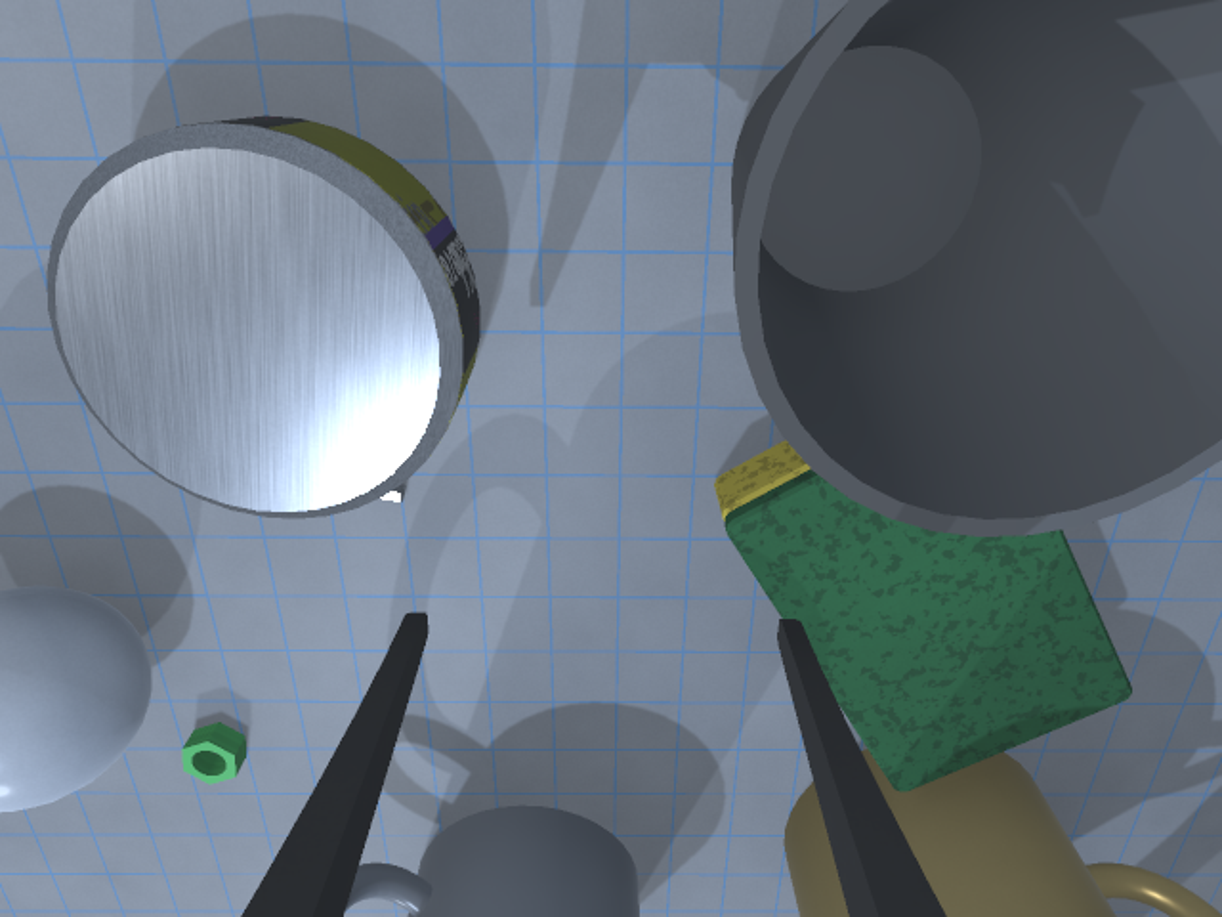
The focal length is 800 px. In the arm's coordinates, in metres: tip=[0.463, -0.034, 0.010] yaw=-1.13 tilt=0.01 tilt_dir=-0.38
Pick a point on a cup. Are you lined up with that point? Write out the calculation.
Cup: pixel (990, 256)
Where the gripper would land: (603, 456)
Error right in the picture ≈ 0.083 m
Error up in the picture ≈ 0.058 m
Picture right, in the arm's axes = (cos(yaw), sin(yaw)) = (cos(-1.13), sin(-1.13)) = (0.427, -0.904)
Picture up, in the arm's axes = (-sin(yaw), cos(yaw)) = (0.904, 0.427)
Move = error right × picture right + error up × picture up = 0.083 × (0.427, -0.904) + 0.058 × (0.904, 0.427) = (0.088, -0.050) m
New position = tip + move = (0.463, -0.034) + (0.088, -0.050) = (0.551, -0.084) m
Length of the move = √(0.088² + (-0.050)²) = 0.101 m
Lined up (within 0.02 m)? 0.101 ≥ 0.02, so no
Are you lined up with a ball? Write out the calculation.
Ball: pixel (65, 692)
Where the gripper would land: (603, 456)
Error right in the picture ≈ -0.130 m
Error up in the picture ≈ -0.045 m
Picture right, in the arm's axes = (cos(yaw), sin(yaw)) = (cos(-1.13), sin(-1.13)) = (0.427, -0.904)
Picture up, in the arm's axes = (-sin(yaw), cos(yaw)) = (0.904, 0.427)
Move = error right × picture right + error up × picture up = -0.130 × (0.427, -0.904) + (-0.045) × (0.904, 0.427) = (-0.096, 0.098) m
New position = tip + move = (0.463, -0.034) + (-0.096, 0.098) = (0.367, 0.064) m
Length of the move = √((-0.096)² + 0.098²) = 0.137 m
Lined up (within 0.02 m)? 0.137 ≥ 0.02, so no
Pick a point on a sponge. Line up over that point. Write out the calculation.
Sponge: pixel (923, 619)
Where the gripper would land: (603, 456)
Error right in the picture ≈ 0.082 m
Error up in the picture ≈ -0.032 m
Picture right, in the arm's axes = (cos(yaw), sin(yaw)) = (cos(-1.13), sin(-1.13)) = (0.427, -0.904)
Picture up, in the arm's axes = (-sin(yaw), cos(yaw)) = (0.904, 0.427)
Move = error right × picture right + error up × picture up = 0.082 × (0.427, -0.904) + (-0.032) × (0.904, 0.427) = (0.006, -0.088) m
New position = tip + move = (0.463, -0.034) + (0.006, -0.088) = (0.469, -0.122) m
Length of the move = √(0.006² + (-0.088)²) = 0.088 m
Lined up already (within 0.02 m)? 0.088 ≥ 0.02, so no
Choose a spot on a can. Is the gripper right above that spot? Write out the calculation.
Can: pixel (264, 314)
Where the gripper would land: (603, 456)
Error right in the picture ≈ -0.068 m
Error up in the picture ≈ 0.048 m
Picture right, in the arm's axes = (cos(yaw), sin(yaw)) = (cos(-1.13), sin(-1.13)) = (0.427, -0.904)
Picture up, in the arm's axes = (-sin(yaw), cos(yaw)) = (0.904, 0.427)
Move = error right × picture right + error up × picture up = -0.068 × (0.427, -0.904) + 0.048 × (0.904, 0.427) = (0.014, 0.082) m
New position = tip + move = (0.463, -0.034) + (0.014, 0.082) = (0.477, 0.048) m
Length of the move = √(0.014² + 0.082²) = 0.083 m
Lined up (within 0.02 m)? 0.083 ≥ 0.02, so no
